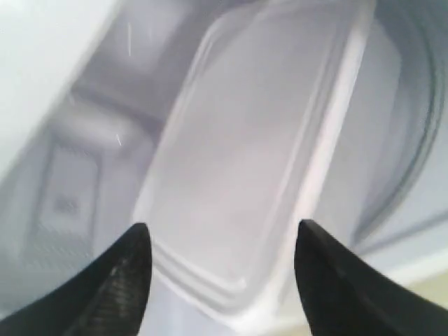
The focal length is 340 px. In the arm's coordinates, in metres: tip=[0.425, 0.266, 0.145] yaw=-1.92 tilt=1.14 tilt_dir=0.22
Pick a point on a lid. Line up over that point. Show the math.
Lid: pixel (246, 148)
Going straight down, the gripper lands at: (280, 258)
Offset right in the picture ~ -0.014 m
Offset up in the picture ~ 0.057 m
Picture right, in the arm's axes = (cos(yaw), sin(yaw)) = (cos(-1.92), sin(-1.92)) = (-0.342, -0.940)
Picture up, in the arm's axes = (-sin(yaw), cos(yaw)) = (0.940, -0.342)
Move = offset right * picture right + offset up * picture up = -0.014 * (-0.342, -0.940) + 0.057 * (0.940, -0.342) = (0.058, -0.006) m
Target = tip + move = (0.425, 0.266) + (0.058, -0.006) = (0.483, 0.260) m
Distance to move = sqrt(0.058**2 + (-0.006)**2) = 0.058 m
Lined up before the move (within 0.02 m)? 0.058 >= 0.02, so no
